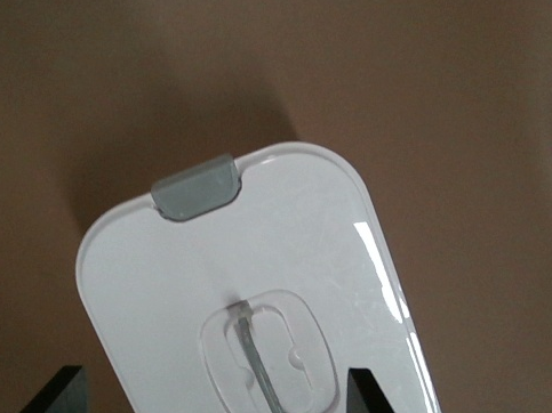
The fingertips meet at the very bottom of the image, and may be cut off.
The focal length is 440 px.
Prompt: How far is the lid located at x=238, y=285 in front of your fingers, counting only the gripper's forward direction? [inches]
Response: 7.0 in more.

